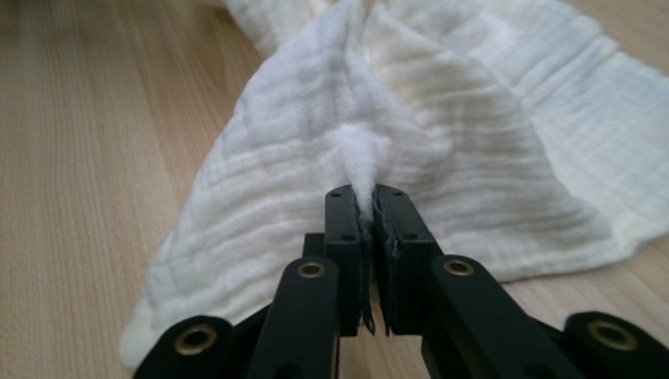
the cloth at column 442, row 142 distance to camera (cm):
11.6
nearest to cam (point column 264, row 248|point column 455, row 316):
point column 455, row 316
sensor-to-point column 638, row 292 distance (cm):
11.5
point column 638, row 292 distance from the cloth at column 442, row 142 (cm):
8.3
